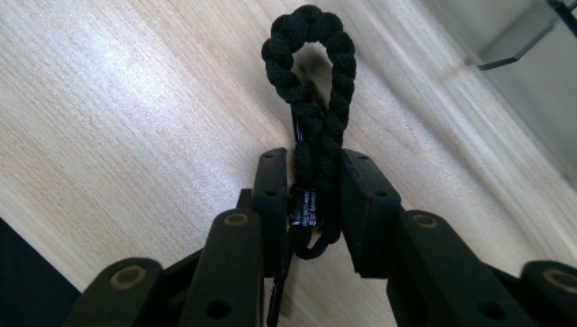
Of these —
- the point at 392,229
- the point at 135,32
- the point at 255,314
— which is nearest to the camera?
the point at 255,314

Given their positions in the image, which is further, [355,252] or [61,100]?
[61,100]

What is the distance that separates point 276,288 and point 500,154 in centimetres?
9.6

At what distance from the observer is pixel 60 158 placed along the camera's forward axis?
4.31 inches

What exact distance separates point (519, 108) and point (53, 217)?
0.586 ft

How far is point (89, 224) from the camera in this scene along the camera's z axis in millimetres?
113

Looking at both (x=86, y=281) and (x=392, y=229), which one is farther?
(x=86, y=281)

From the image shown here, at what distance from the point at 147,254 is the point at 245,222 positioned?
6.7 cm

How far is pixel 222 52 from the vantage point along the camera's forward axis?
0.105 meters

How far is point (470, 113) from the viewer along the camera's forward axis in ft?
0.352

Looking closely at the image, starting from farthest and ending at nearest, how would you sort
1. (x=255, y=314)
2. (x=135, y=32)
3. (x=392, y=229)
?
1. (x=135, y=32)
2. (x=392, y=229)
3. (x=255, y=314)

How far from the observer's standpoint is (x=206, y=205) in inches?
4.40

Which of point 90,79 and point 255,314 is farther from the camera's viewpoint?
point 90,79

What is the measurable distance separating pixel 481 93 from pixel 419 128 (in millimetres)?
25

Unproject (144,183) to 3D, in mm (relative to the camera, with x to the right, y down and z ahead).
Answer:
(-54, 8, 111)

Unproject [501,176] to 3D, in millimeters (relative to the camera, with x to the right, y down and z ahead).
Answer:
(80, 5, 110)

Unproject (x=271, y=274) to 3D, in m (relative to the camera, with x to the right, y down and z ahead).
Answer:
(-0.004, 0.029, 0.077)

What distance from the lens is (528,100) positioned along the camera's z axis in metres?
0.106

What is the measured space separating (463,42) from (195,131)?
101 millimetres

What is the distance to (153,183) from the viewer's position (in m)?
0.111

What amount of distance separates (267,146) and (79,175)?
0.071 metres

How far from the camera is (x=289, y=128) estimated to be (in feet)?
0.333

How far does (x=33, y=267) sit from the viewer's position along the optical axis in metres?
0.117
